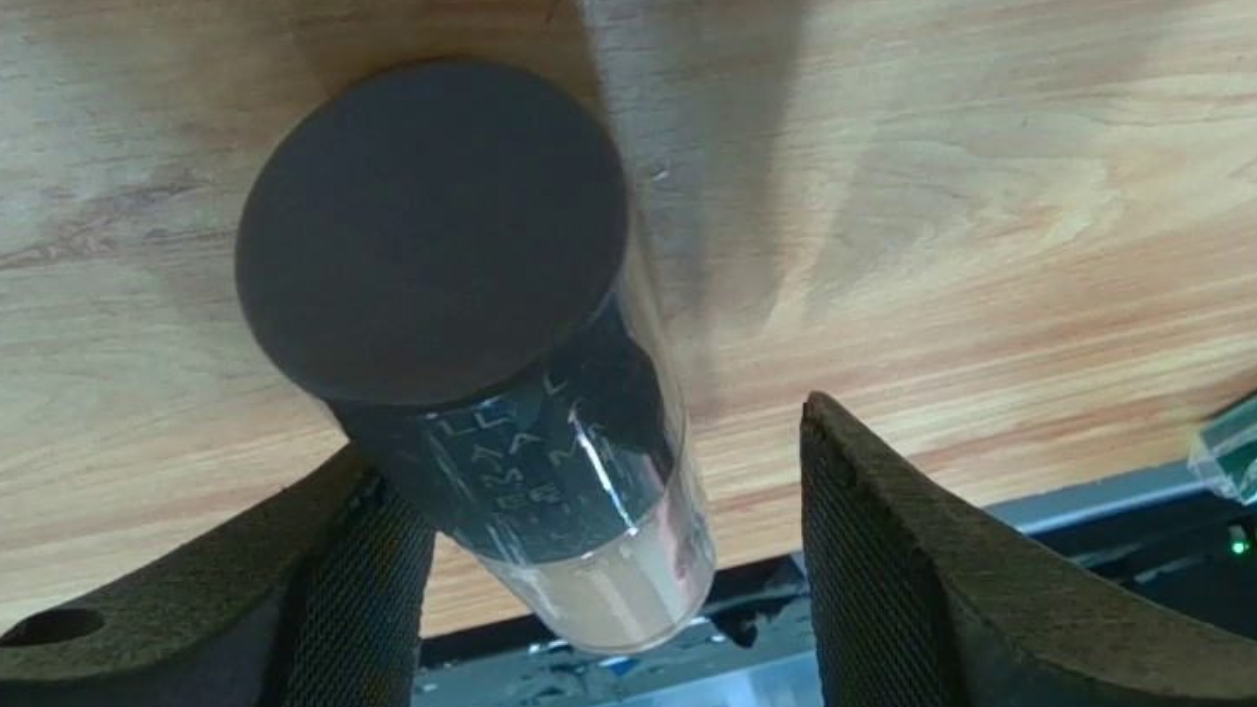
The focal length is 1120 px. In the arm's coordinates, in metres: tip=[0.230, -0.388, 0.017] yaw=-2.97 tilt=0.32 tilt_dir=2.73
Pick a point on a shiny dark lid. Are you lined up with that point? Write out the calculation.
Shiny dark lid: pixel (429, 245)
Where the gripper would land: (618, 404)
Error right in the image ≈ -0.017 m
Error up in the image ≈ 0.069 m
Image right, in the arm's axes = (cos(yaw), sin(yaw)) = (cos(-2.97), sin(-2.97)) = (-0.985, -0.171)
Image up, in the arm's axes = (-sin(yaw), cos(yaw)) = (0.171, -0.985)
Move = error right * image right + error up * image up = -0.017 * (-0.985, -0.171) + 0.069 * (0.171, -0.985) = (0.029, -0.065) m
New position = tip + move = (0.230, -0.388) + (0.029, -0.065) = (0.259, -0.453) m
Length of the move = sqrt(0.029^2 + (-0.065)^2) = 0.071 m
Lined up (within 0.02 m)? 0.071 >= 0.02, so no
